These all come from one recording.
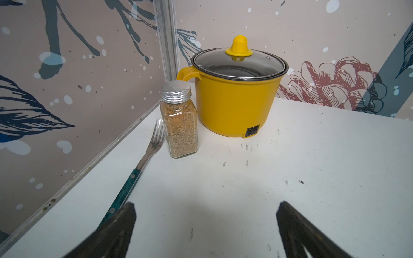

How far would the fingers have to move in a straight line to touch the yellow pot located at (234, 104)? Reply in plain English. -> Right now, the yellow pot located at (234, 104) is 0.172 meters from the gripper tips.
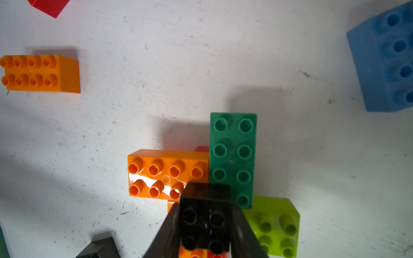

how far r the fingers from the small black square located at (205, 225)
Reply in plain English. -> Measured at the fingertips, my distance to the small black square located at (205, 225) is 0.011 meters.
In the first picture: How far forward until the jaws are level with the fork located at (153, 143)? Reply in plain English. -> For the fingertips to be even with the fork located at (153, 143), the arm must advance 0.169 meters.
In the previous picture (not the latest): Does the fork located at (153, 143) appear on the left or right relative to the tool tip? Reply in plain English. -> The fork located at (153, 143) lies to the gripper's left.
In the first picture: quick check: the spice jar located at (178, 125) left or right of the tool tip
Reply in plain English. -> The spice jar located at (178, 125) lies to the gripper's left.
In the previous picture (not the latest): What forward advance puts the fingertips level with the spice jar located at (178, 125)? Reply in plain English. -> Along where the gripper points, the separation between its tips and the spice jar located at (178, 125) is 0.125 meters.
